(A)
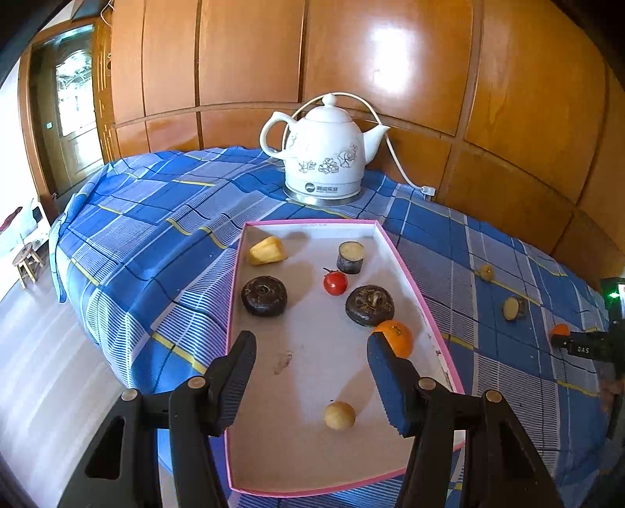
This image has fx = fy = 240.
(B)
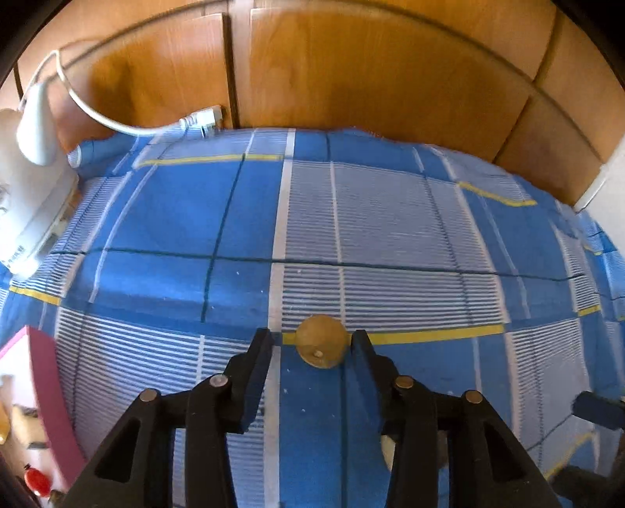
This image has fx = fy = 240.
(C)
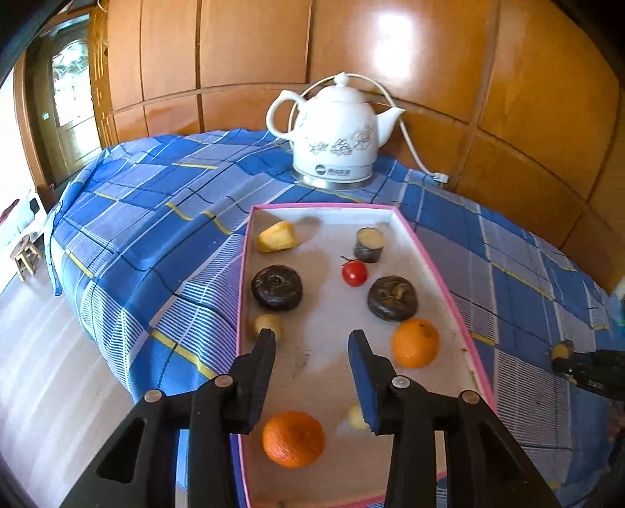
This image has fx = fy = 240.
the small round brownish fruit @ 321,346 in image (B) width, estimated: 1.0 inches.
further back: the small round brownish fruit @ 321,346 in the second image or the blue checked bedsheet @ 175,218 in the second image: The blue checked bedsheet.
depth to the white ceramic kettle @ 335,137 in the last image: 12.6 inches.
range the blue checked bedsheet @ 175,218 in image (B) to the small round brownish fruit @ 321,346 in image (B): 5.4 inches.
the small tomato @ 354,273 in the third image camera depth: 8.9 inches.
